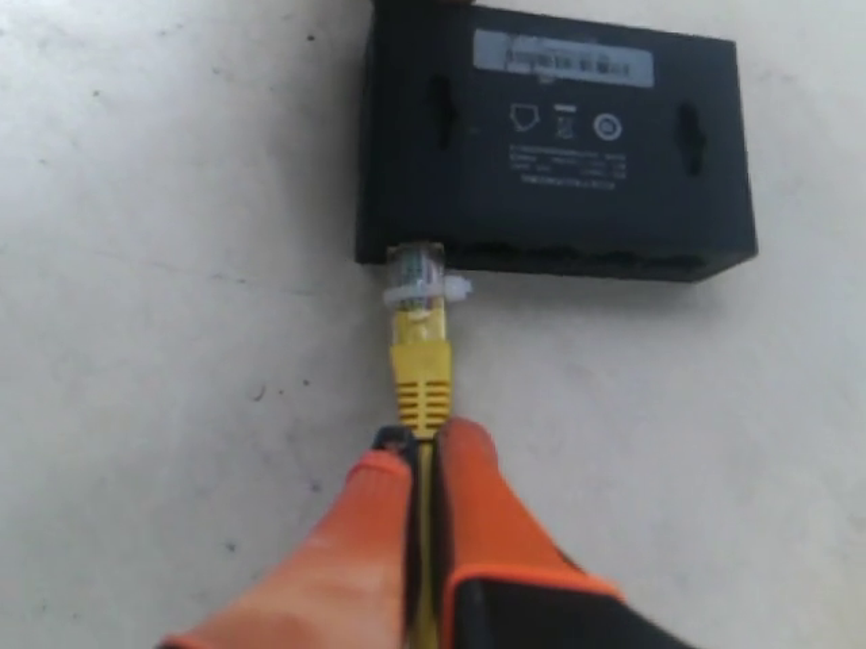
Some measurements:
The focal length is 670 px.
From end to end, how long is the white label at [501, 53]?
4.0 centimeters.
